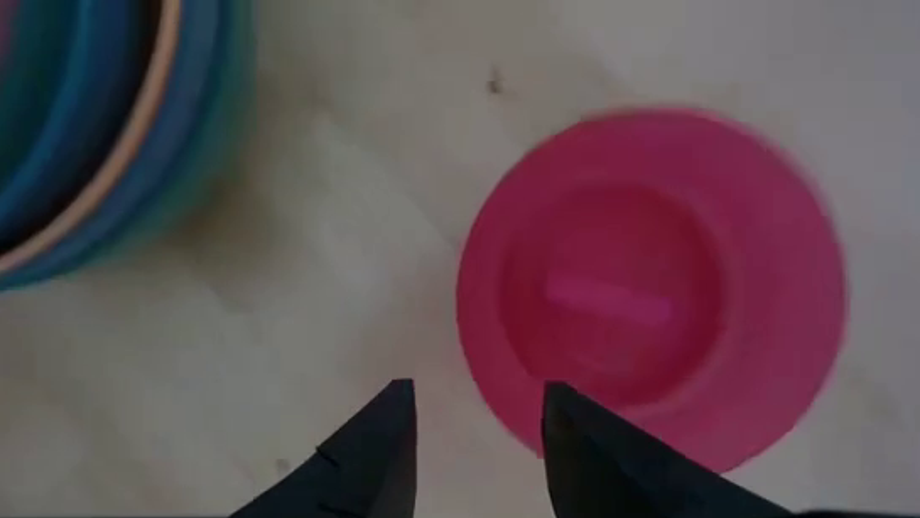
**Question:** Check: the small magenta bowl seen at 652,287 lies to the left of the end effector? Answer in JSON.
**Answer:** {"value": false}

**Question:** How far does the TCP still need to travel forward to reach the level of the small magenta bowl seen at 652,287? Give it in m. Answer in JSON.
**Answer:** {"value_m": 0.109}

